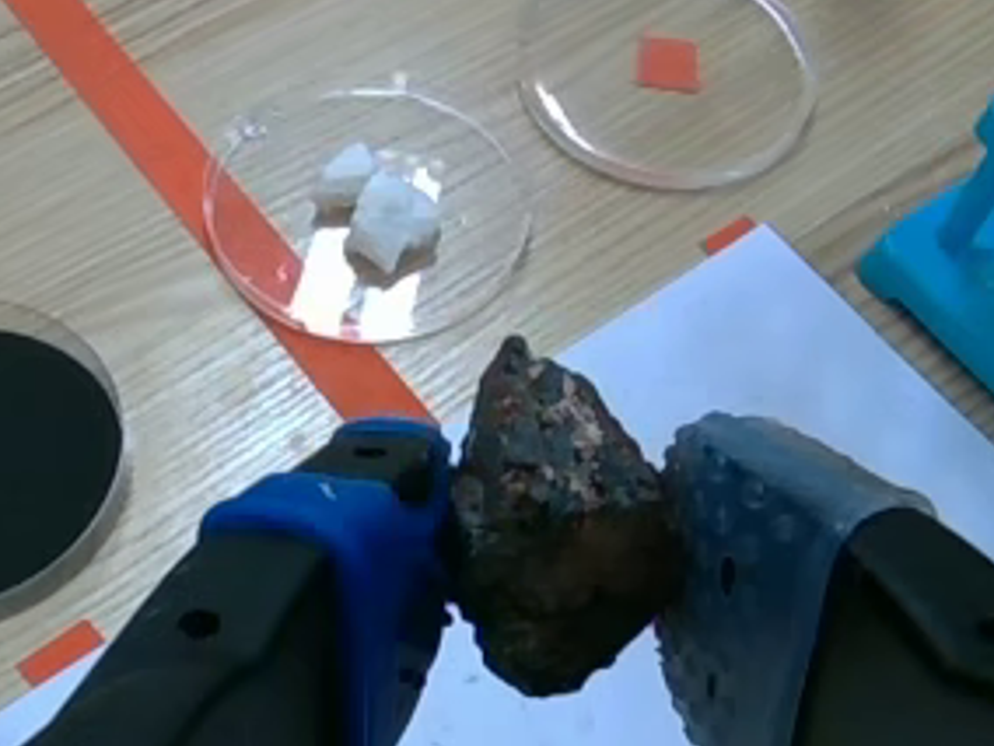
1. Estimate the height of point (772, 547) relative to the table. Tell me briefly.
It's 203 millimetres up.
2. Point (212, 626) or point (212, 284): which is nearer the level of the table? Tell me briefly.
It's point (212, 284).
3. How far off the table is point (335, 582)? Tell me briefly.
It's 202 millimetres up.
